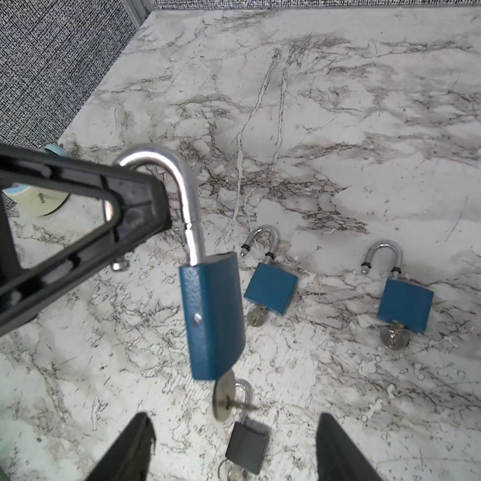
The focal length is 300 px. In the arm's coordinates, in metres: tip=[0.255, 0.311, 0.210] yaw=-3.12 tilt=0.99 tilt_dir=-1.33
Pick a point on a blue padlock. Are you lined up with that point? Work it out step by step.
Blue padlock: pixel (213, 321)
Going straight down, the gripper lands at: (304, 428)
Offset right in the image ~ 0.000 m
Offset up in the image ~ 0.028 m
Image right, in the arm's axes = (cos(yaw), sin(yaw)) = (cos(-3.12), sin(-3.12)) = (-1.000, -0.022)
Image up, in the arm's axes = (-sin(yaw), cos(yaw)) = (0.022, -1.000)
Move = offset right * image right + offset up * image up = 0.000 * (-1.000, -0.022) + 0.028 * (0.022, -1.000) = (0.001, -0.028) m
Goal = tip + move = (0.255, 0.311) + (0.001, -0.028) = (0.256, 0.283) m
Length of the move = sqrt(0.001**2 + (-0.028)**2) = 0.028 m
Lined up (within 0.02 m)? 0.028 >= 0.02, so no
